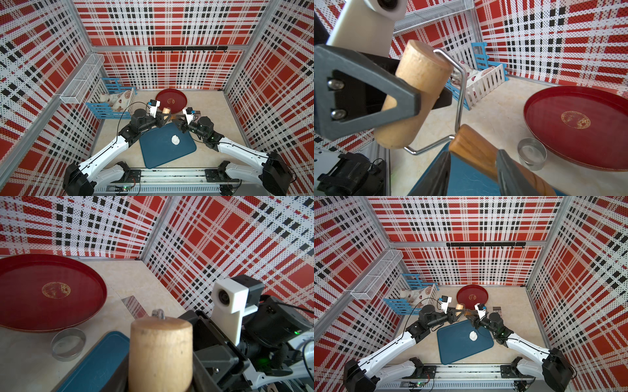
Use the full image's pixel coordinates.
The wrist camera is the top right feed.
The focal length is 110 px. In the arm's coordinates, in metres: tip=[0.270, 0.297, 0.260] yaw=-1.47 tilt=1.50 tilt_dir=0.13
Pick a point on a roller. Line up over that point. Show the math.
Roller: at (424, 67)
Spot straight below the gripper: (472, 158)
Error right in the image ≈ -0.017 m
Error up in the image ≈ 0.022 m
Image right, in the arm's axes = (cos(yaw), sin(yaw)) = (cos(-1.47), sin(-1.47)) = (0.101, -0.995)
Image up, in the arm's axes = (-sin(yaw), cos(yaw)) = (0.995, 0.101)
Move = error right × image right + error up × image up = -0.017 × (0.101, -0.995) + 0.022 × (0.995, 0.101) = (0.020, 0.019) m
Goal = tip + move = (0.270, 0.297) + (0.020, 0.019) = (0.290, 0.316) m
Distance to move = √(0.020² + 0.019²) = 0.028 m
Lined up before the move (within 0.02 m)? 0.028 ≥ 0.02, so no
